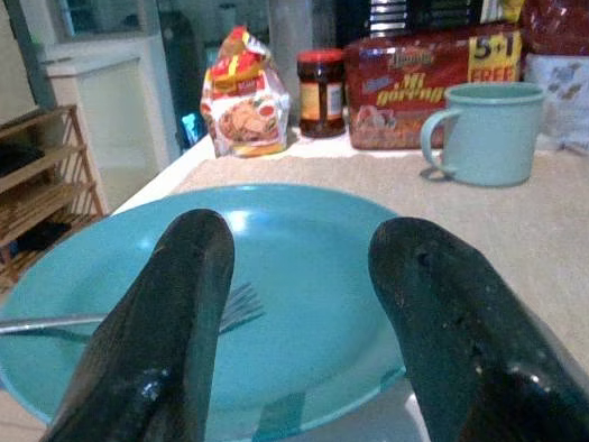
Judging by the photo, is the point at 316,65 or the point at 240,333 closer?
the point at 240,333

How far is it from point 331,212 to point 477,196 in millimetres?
152

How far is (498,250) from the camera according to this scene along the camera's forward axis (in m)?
0.313

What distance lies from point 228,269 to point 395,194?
0.319 meters

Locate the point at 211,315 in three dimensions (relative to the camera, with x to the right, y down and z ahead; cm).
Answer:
(-1.5, 1.6, 7.9)

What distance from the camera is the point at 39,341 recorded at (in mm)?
206

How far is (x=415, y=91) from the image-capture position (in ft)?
1.565

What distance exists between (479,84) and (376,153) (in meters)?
0.123

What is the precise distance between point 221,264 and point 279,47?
1.797 feet

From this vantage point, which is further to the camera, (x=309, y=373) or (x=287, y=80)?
(x=287, y=80)

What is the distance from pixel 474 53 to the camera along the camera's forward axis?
45.5 cm

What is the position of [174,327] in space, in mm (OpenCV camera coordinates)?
(-16, 14, 62)

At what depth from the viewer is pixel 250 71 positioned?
1.627 ft

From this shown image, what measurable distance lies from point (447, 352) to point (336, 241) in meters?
0.220

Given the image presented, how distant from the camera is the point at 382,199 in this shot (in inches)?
15.57

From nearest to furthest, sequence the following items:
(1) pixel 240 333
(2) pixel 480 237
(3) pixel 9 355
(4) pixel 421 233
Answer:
(4) pixel 421 233
(3) pixel 9 355
(1) pixel 240 333
(2) pixel 480 237

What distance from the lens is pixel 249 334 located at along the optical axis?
23.3 centimetres

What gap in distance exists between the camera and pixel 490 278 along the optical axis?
0.073m

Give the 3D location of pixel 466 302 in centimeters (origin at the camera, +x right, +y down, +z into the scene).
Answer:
(2.5, 1.2, 6.9)

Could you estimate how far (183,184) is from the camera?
1.508 feet

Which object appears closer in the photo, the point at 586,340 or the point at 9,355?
the point at 9,355

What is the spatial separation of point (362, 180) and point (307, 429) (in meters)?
0.310

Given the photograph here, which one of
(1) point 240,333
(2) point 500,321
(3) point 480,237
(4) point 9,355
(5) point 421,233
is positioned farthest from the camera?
(3) point 480,237
